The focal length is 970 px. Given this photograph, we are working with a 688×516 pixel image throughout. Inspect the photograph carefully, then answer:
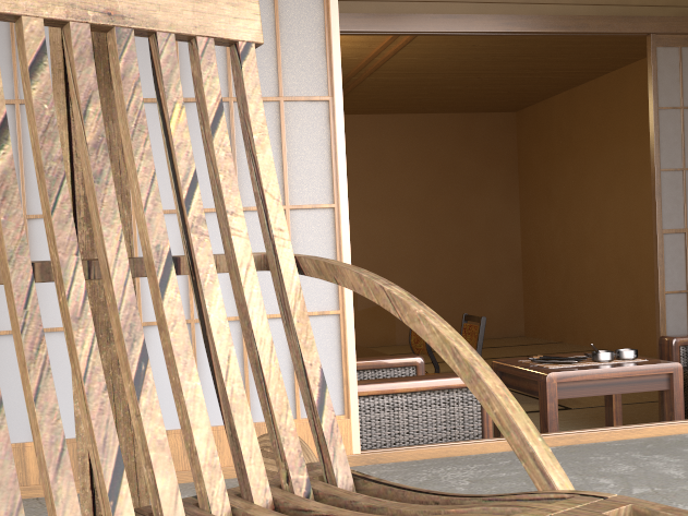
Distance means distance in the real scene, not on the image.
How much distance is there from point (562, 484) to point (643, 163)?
763 centimetres

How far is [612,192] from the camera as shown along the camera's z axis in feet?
28.7

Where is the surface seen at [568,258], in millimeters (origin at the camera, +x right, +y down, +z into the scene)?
(2247, 2, 9664)

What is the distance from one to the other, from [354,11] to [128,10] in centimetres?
326

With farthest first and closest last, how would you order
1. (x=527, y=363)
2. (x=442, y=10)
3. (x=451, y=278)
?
(x=451, y=278) > (x=442, y=10) > (x=527, y=363)

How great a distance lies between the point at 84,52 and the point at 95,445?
0.48 m

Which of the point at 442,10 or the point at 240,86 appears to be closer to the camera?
the point at 240,86

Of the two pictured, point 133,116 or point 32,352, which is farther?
point 133,116

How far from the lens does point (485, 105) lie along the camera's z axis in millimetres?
10239

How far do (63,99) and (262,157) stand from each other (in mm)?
322

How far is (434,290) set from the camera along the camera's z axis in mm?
10603

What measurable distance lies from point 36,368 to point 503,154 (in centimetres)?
1005

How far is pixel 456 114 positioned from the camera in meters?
10.7

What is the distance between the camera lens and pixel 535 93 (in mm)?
9636

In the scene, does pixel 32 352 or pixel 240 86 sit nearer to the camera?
pixel 32 352

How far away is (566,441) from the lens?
2.73m

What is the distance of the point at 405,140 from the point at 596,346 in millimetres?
3086

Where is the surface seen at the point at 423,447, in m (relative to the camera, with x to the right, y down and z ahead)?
(0.22, 0.52, 2.64)

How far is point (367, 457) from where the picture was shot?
2.60 meters

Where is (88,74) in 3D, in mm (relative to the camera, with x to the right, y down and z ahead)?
(-311, -222, 1198)

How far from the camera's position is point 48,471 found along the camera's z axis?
101cm

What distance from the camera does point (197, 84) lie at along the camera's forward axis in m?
1.30

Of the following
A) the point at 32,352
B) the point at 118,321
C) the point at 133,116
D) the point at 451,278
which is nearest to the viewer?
the point at 32,352
